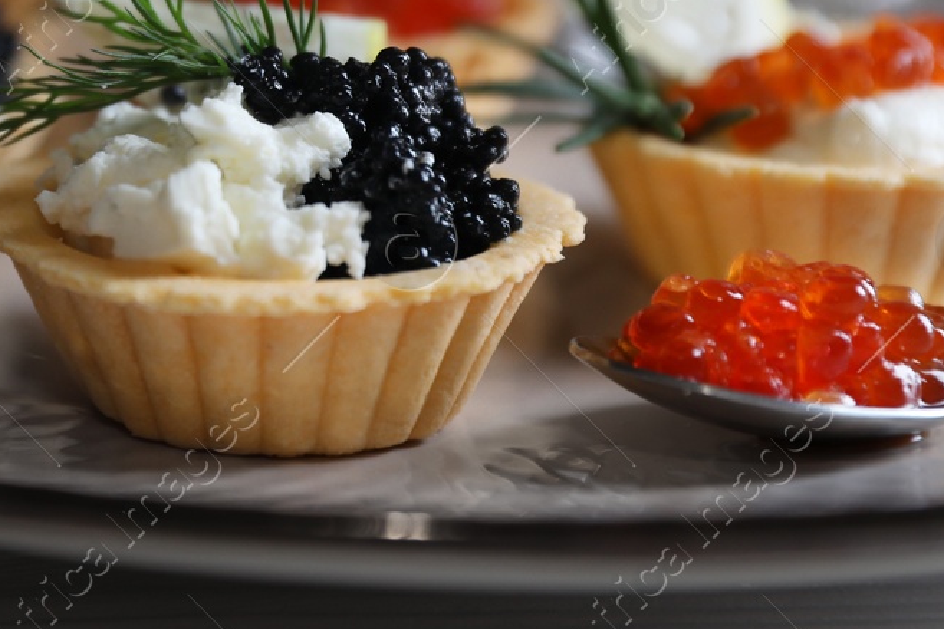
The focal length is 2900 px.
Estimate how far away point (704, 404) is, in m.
0.227
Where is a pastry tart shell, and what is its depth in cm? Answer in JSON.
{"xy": [270, 335], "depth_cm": 22.8}
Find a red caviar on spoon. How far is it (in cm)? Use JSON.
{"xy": [803, 338], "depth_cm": 23.1}
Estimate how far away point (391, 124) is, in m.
0.235
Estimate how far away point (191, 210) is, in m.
0.229
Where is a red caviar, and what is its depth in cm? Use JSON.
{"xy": [854, 71], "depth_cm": 26.4}
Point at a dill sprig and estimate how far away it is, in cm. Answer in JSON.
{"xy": [140, 43], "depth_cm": 24.9}
